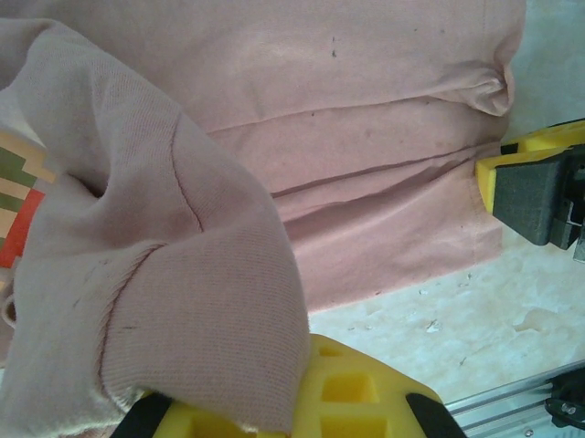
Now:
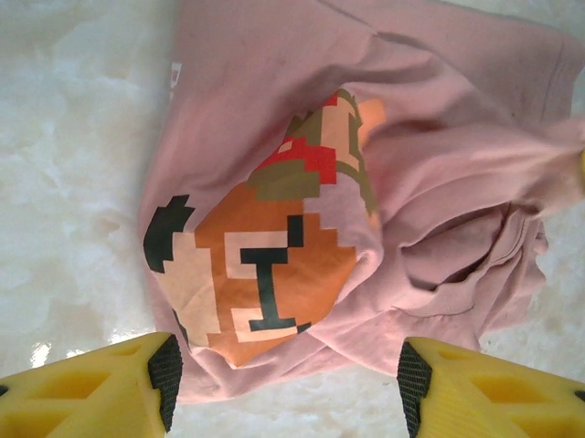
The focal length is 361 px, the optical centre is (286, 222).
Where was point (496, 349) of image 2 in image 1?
[481, 280]
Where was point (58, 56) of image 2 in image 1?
out of view
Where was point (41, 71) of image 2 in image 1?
out of view
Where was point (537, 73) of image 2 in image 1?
out of view
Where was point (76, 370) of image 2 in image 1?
on the gripper
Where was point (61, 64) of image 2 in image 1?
out of view
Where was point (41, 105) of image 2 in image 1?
out of view
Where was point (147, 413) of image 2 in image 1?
on the gripper
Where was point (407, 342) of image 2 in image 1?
on the gripper
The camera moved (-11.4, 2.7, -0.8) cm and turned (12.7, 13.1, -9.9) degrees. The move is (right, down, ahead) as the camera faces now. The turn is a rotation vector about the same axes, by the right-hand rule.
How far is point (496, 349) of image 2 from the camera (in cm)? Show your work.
In image 1: (481, 280)
Lens distortion: small
Without the rotation = (481, 280) rotated by (-12.7, -13.1, 9.9) degrees = (375, 383)
Disparity in x = 375 − 496 = -121 px
Pixels from centre = 375 − 286 = 89 px
Depth = (focal length × move right − pixels from centre × move ahead) / disparity = (361 × (-11.4) − 89 × (-0.8)) / (-121) = (-4115.4 − (-71.2)) / (-121) = -4044.2 / (-121) = 33.4 cm
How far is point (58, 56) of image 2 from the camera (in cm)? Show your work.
In image 1: out of view, so can't triangulate
Estimated depth ≈ 17.2 cm
